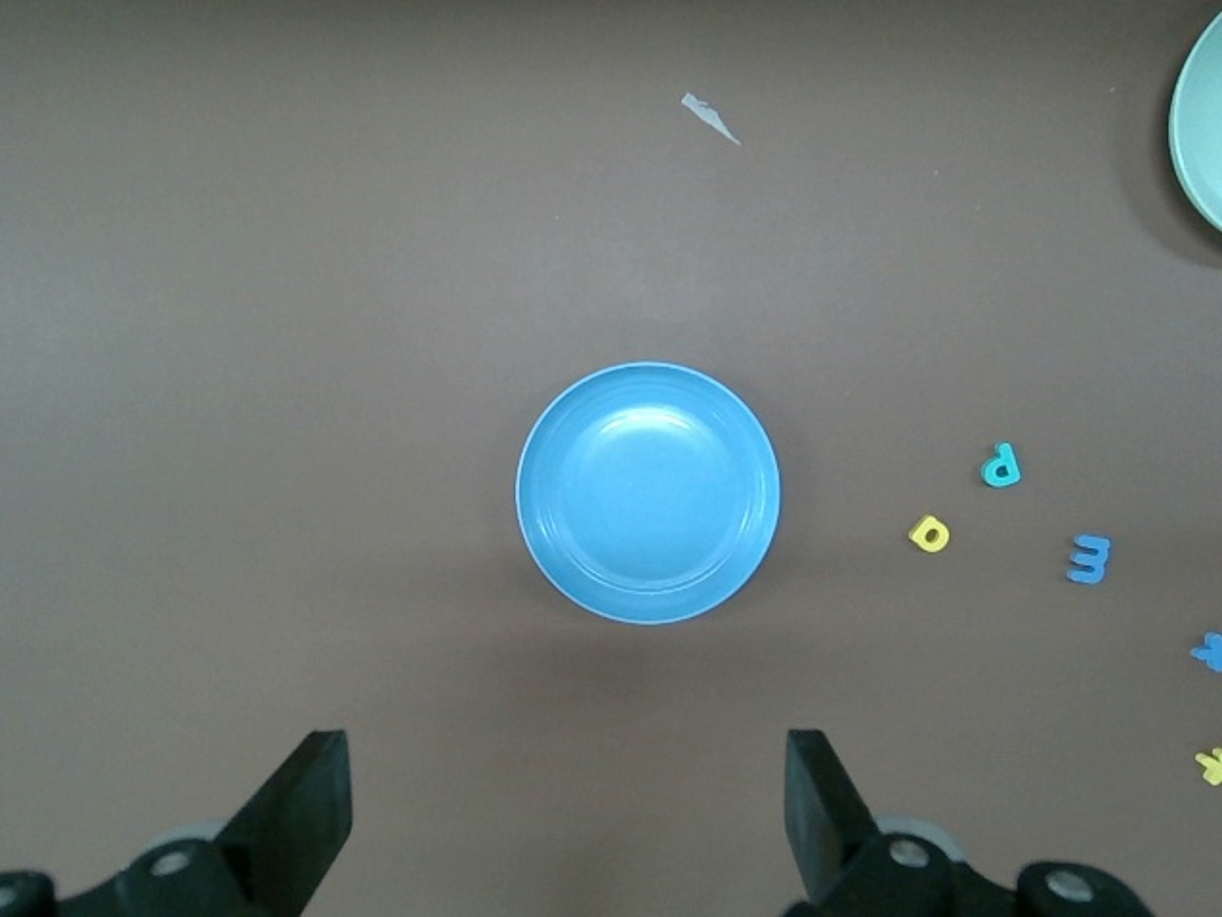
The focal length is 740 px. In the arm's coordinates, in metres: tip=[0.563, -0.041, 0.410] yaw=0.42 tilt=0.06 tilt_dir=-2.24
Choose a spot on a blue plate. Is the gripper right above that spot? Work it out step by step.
Blue plate: at (646, 469)
Going straight down, the gripper lands at: (632, 485)
Offset right in the image ≈ 0.010 m
Offset up in the image ≈ 0.013 m
Image right, in the arm's axes = (cos(yaw), sin(yaw)) = (cos(0.42), sin(0.42)) = (0.913, 0.408)
Image up, in the arm's axes = (-sin(yaw), cos(yaw)) = (-0.408, 0.913)
Move = offset right × image right + offset up × image up = 0.010 × (0.913, 0.408) + 0.013 × (-0.408, 0.913) = (0.004, 0.016) m
Target = tip + move = (0.563, -0.041) + (0.004, 0.016) = (0.567, -0.025) m
Length of the move = √(0.004² + 0.016²) = 0.016 m
Lined up (within 0.02 m)? 0.016 < 0.02, so yes
